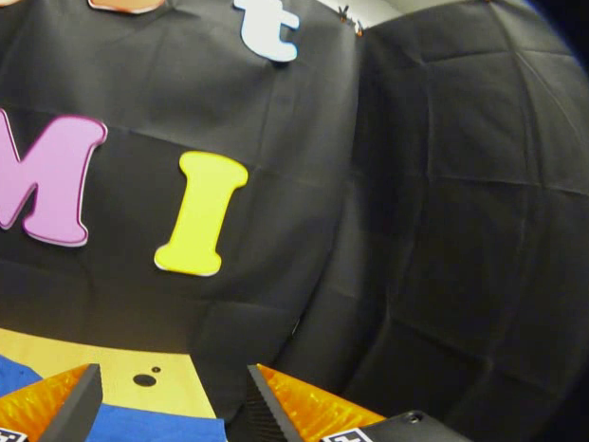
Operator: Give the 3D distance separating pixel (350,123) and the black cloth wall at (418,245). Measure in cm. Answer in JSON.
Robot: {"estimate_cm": 48}
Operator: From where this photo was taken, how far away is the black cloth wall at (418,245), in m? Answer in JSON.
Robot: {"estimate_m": 0.78}
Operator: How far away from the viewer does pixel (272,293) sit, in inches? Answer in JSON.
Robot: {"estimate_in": 33}
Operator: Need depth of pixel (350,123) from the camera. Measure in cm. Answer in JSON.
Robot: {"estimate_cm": 97}
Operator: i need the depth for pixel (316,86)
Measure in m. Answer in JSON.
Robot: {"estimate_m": 0.88}
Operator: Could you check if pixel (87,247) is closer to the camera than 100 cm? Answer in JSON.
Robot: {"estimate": true}
